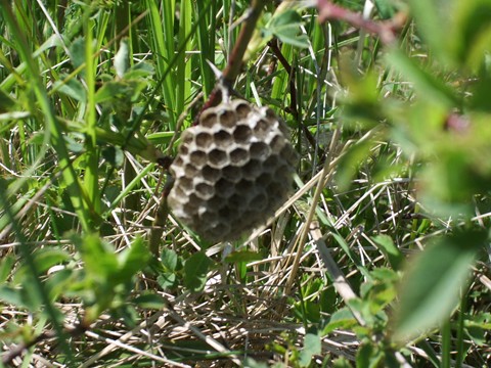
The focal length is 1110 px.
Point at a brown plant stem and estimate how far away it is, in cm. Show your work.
Position in the image: (294, 94)
Edge pixels: (273, 39), (321, 162)
Size in pixels = √((321 − 273)² + (162 − 39)²) = 132 px
True size ≈ 4.2 cm
Depth = focal length × true size ÷ size in pixels = 1110 × 4.2 ÷ 132 = 35.3 cm
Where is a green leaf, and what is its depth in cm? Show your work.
Position in the image: (435, 283)
Edge pixels: (396, 340), (471, 231)
Size in pixels = √((471 − 396)² + (340 − 231)²) = 132 px
True size ≈ 2.2 cm
Depth = focal length × true size ÷ size in pixels = 1110 × 2.2 ÷ 132 = 18.5 cm
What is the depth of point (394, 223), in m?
0.350
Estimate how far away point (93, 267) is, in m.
0.230
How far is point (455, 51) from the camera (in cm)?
18.1
